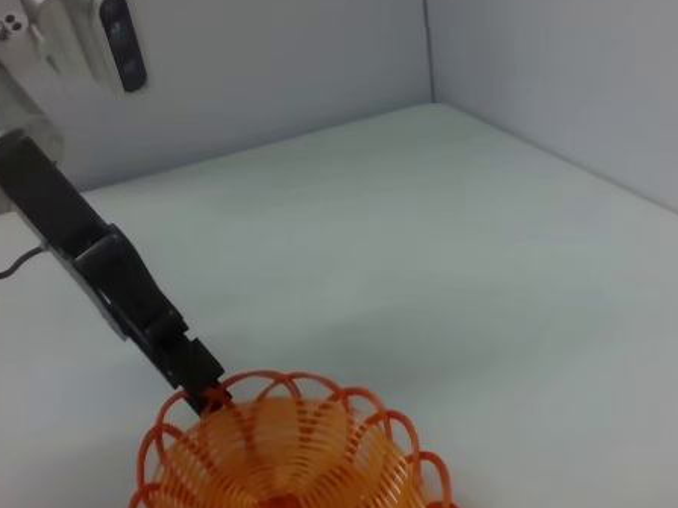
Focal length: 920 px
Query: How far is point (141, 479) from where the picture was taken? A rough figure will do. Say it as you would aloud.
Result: Seventeen inches.
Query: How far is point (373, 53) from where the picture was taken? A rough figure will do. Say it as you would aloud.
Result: Thirty-five inches.
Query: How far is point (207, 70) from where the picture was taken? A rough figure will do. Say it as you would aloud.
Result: Thirty-three inches.
